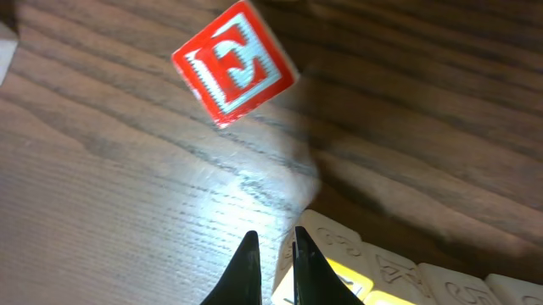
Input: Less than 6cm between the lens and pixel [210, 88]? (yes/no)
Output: no
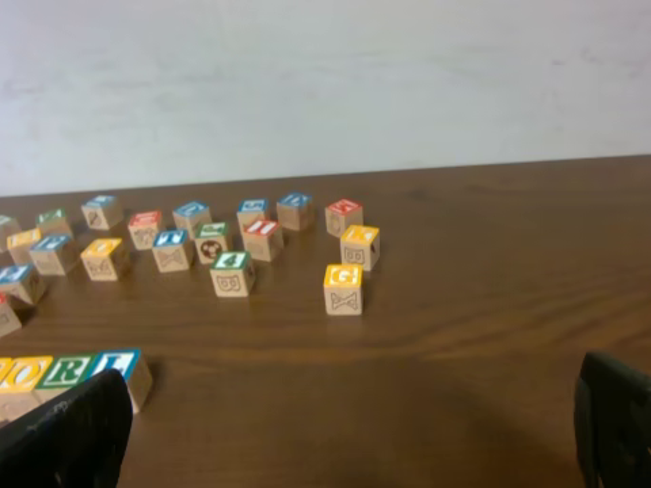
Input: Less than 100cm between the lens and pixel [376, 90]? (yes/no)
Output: yes
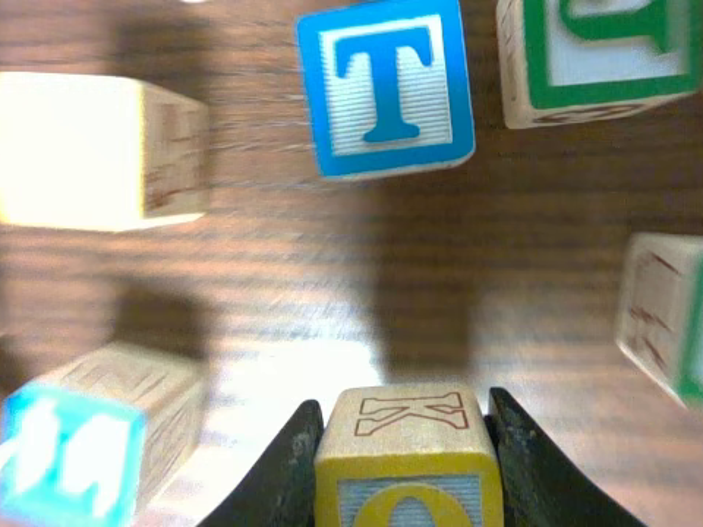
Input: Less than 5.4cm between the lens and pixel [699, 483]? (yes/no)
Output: no
